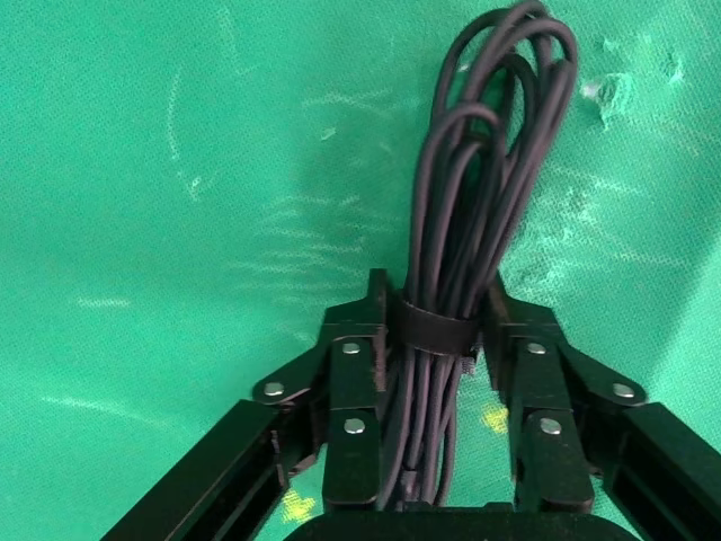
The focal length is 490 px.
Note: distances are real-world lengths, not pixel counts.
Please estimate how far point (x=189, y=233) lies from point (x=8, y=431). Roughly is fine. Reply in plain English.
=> The direct distance between point (x=189, y=233) and point (x=8, y=431) works out to 111 millimetres.
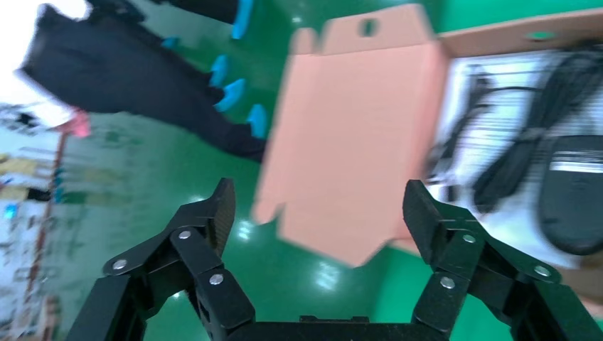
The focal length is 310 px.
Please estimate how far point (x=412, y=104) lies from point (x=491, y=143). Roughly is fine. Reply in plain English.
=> The direct distance between point (x=412, y=104) and point (x=491, y=143) works out to 77 millimetres.
